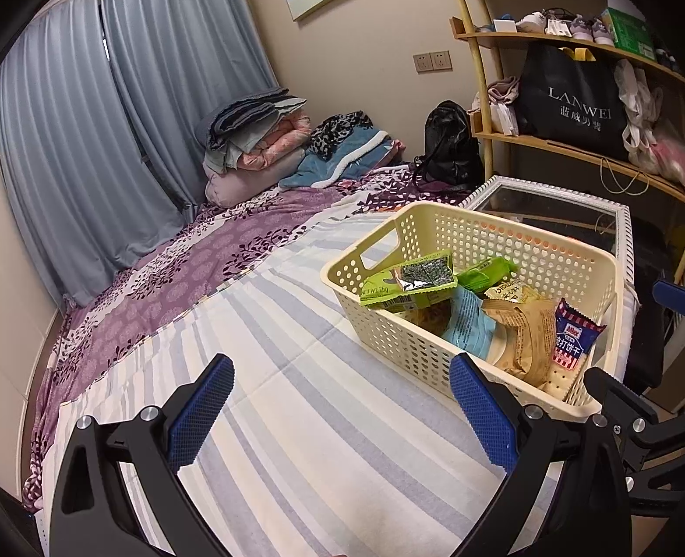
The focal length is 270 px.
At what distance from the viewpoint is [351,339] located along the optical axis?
0.335 metres

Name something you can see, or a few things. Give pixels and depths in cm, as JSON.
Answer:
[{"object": "striped cloth", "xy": [298, 432], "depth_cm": 25.2}]

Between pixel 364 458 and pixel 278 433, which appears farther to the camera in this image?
pixel 278 433

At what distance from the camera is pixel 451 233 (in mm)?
342

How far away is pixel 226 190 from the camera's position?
4.139 feet

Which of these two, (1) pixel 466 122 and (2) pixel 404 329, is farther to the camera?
(1) pixel 466 122

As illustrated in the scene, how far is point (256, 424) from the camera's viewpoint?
0.883ft

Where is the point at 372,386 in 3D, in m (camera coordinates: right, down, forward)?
(0.033, 0.116, 0.274)

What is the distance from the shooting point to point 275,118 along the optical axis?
116.3 cm

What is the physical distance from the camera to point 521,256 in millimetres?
268

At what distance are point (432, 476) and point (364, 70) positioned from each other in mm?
1472

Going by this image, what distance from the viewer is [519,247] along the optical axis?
10.50 inches

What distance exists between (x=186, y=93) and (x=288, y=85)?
2.229 ft

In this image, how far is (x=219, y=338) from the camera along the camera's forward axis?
42.2cm

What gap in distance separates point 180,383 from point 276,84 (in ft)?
5.918

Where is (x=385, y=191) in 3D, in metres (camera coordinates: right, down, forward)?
(0.161, -0.327, 0.968)

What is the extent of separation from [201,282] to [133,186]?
88.5cm

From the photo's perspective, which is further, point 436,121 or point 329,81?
point 329,81
